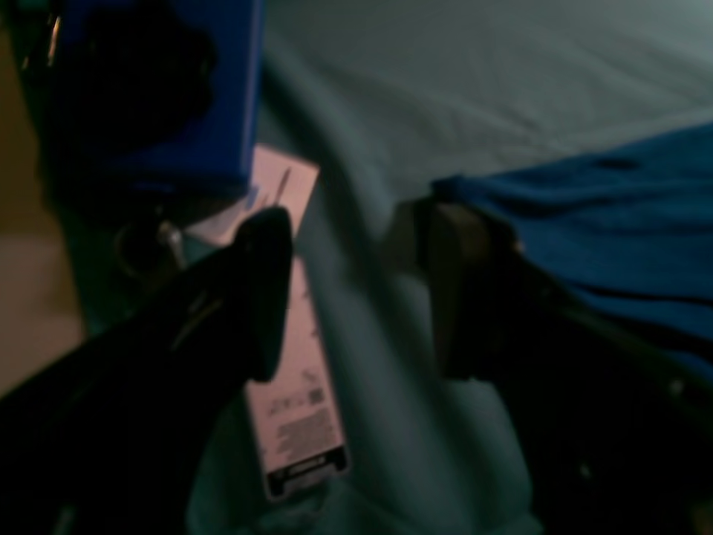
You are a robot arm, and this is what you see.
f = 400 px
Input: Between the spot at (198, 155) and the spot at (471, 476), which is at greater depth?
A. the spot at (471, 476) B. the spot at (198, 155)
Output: A
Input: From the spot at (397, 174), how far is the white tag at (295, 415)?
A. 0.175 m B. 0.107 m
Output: A
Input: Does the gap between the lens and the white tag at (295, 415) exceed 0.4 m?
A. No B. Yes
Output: A
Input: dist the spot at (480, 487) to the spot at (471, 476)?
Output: 0.009 m
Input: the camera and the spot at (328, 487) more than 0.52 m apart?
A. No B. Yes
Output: A
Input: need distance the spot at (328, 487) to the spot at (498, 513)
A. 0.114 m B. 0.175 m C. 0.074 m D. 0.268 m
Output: A
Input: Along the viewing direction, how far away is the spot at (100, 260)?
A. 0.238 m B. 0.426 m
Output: A
